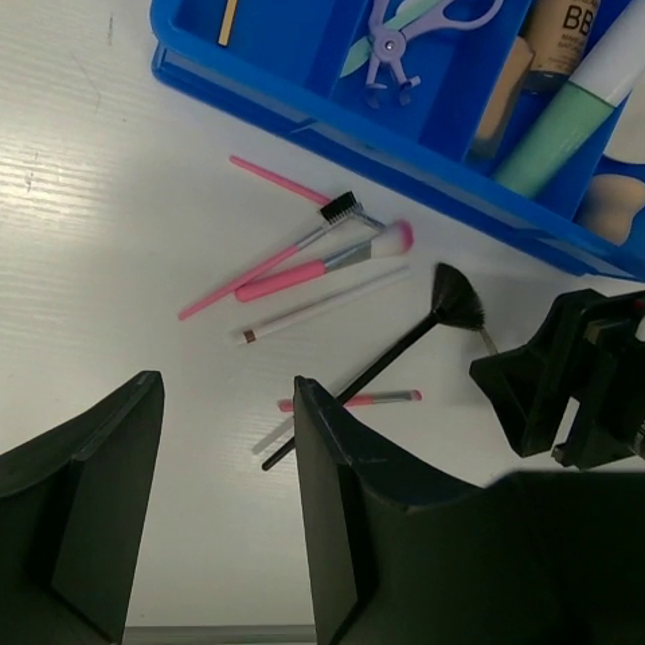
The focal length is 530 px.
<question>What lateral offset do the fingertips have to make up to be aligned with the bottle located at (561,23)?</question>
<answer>right by 18.6 cm</answer>
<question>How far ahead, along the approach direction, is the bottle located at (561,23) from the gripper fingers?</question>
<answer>~24.7 cm</answer>
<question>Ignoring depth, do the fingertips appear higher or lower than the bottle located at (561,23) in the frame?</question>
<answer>lower</answer>
